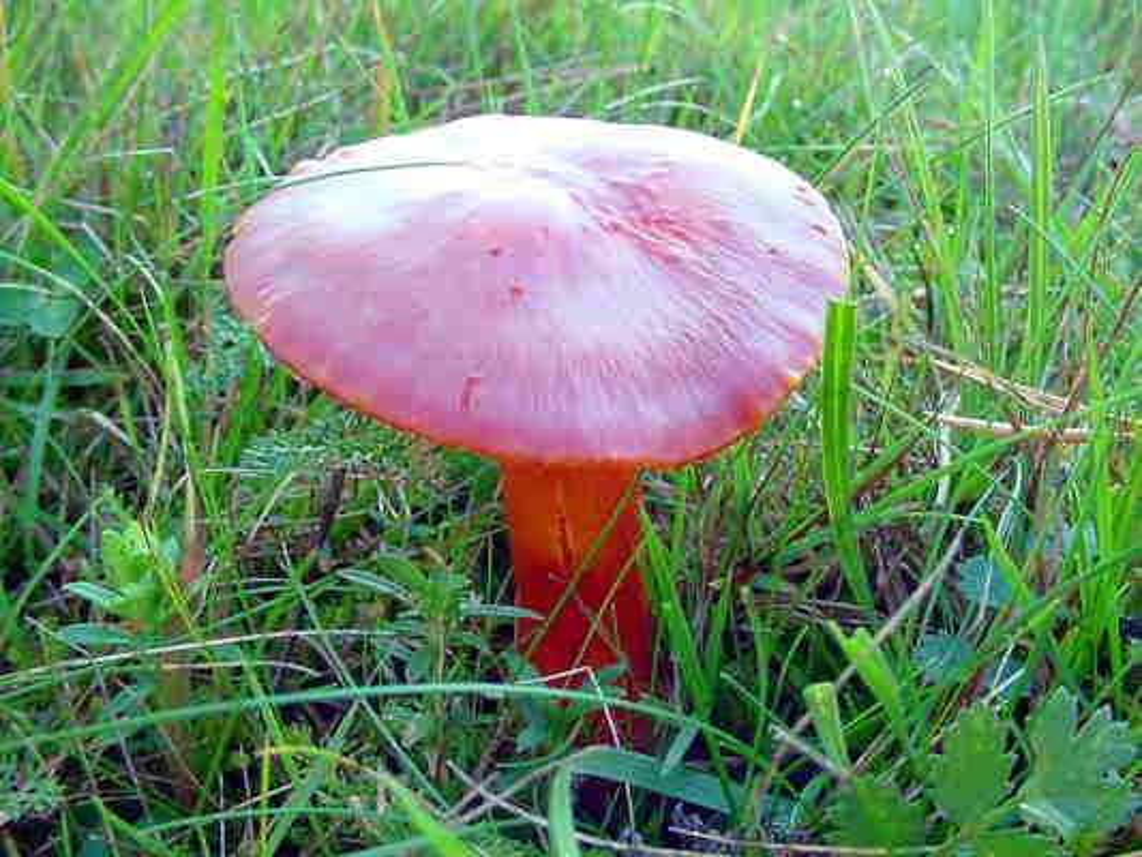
> Determine the physical width of the orange mushroom stem at (579, 570). (Unit: cm) A rough figure will do. Answer in JSON.
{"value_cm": 2}
> Say how far the green grass blade at (840, 442) is from the orange mushroom stem at (579, 570). (Unit: cm) A rough figure will do. Answer in JSON.
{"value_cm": 4}
> Tell me the actual length of the pink mushroom cap at (547, 288). (Unit: cm) A rough figure will do. Answer in JSON.
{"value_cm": 8}
